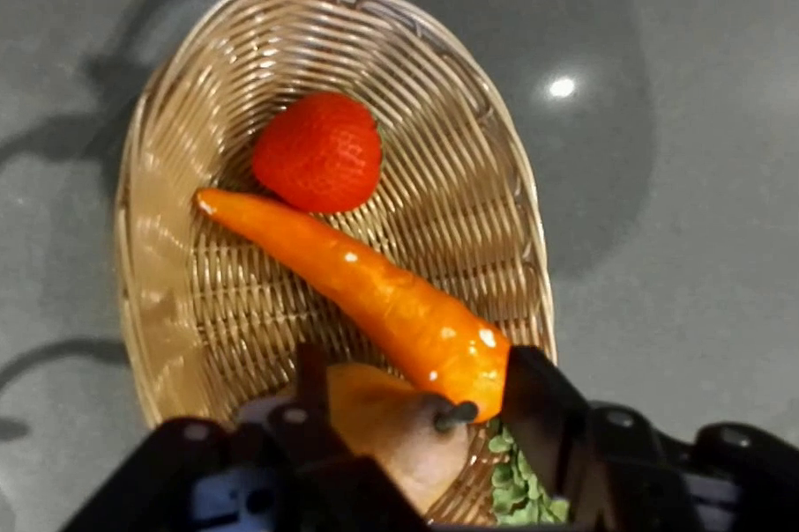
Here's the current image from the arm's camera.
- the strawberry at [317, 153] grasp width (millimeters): 46
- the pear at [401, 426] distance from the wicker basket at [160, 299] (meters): 0.092
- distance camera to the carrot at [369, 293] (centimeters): 24.0
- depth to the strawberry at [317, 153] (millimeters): 226
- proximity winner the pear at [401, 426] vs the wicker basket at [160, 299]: pear
